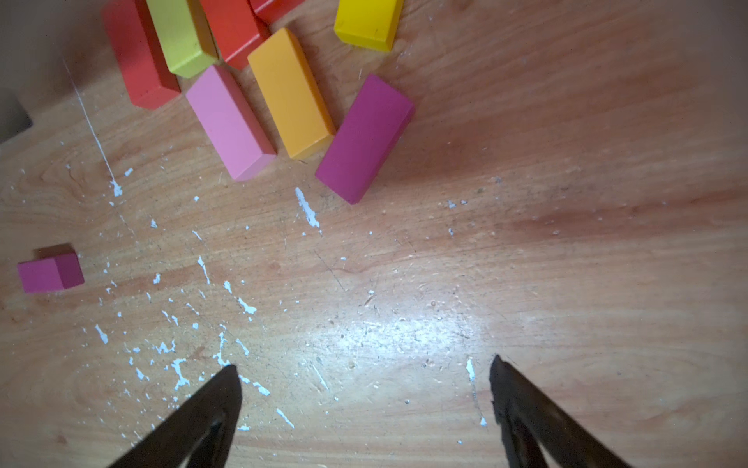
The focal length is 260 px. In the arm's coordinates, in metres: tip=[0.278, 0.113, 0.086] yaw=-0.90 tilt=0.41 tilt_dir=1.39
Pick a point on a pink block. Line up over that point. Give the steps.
Pink block: pixel (216, 100)
Where the gripper would land: (401, 294)
Error right in the image: about -0.116 m
Error up in the image: about 0.113 m
Image right, in the arm's axes = (cos(yaw), sin(yaw)) = (cos(-0.90), sin(-0.90)) = (0.622, -0.783)
Image up, in the arm's axes = (-sin(yaw), cos(yaw)) = (0.783, 0.622)
Move = error right * image right + error up * image up = -0.116 * (0.622, -0.783) + 0.113 * (0.783, 0.622) = (0.016, 0.161) m
Goal = tip + move = (0.278, 0.113) + (0.016, 0.161) = (0.294, 0.274) m
Distance to move = sqrt(0.016^2 + 0.161^2) = 0.162 m
Already lined up (within 0.02 m)? 0.162 >= 0.02, so no
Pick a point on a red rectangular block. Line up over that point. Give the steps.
Red rectangular block: pixel (152, 83)
Where the gripper would land: (401, 294)
Error right in the image: about -0.169 m
Error up in the image: about 0.125 m
Image right, in the arm's axes = (cos(yaw), sin(yaw)) = (cos(-0.90), sin(-0.90)) = (0.622, -0.783)
Image up, in the arm's axes = (-sin(yaw), cos(yaw)) = (0.783, 0.622)
Move = error right * image right + error up * image up = -0.169 * (0.622, -0.783) + 0.125 * (0.783, 0.622) = (-0.007, 0.210) m
Goal = tip + move = (0.278, 0.113) + (-0.007, 0.210) = (0.271, 0.323) m
Distance to move = sqrt((-0.007)^2 + 0.210^2) = 0.210 m
Already lined up (within 0.02 m)? 0.210 >= 0.02, so no
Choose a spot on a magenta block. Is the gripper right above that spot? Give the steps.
Magenta block: pixel (55, 273)
Where the gripper would land: (401, 294)
Error right in the image: about -0.309 m
Error up in the image: about -0.013 m (measured in the arm's xy plane; from this camera angle, the point appears above the landing spot)
Image right, in the arm's axes = (cos(yaw), sin(yaw)) = (cos(-0.90), sin(-0.90)) = (0.622, -0.783)
Image up, in the arm's axes = (-sin(yaw), cos(yaw)) = (0.783, 0.622)
Move = error right * image right + error up * image up = -0.309 * (0.622, -0.783) + (-0.013) * (0.783, 0.622) = (-0.202, 0.234) m
Goal = tip + move = (0.278, 0.113) + (-0.202, 0.234) = (0.076, 0.347) m
Distance to move = sqrt((-0.202)^2 + 0.234^2) = 0.309 m
Lined up (within 0.02 m)? 0.309 >= 0.02, so no
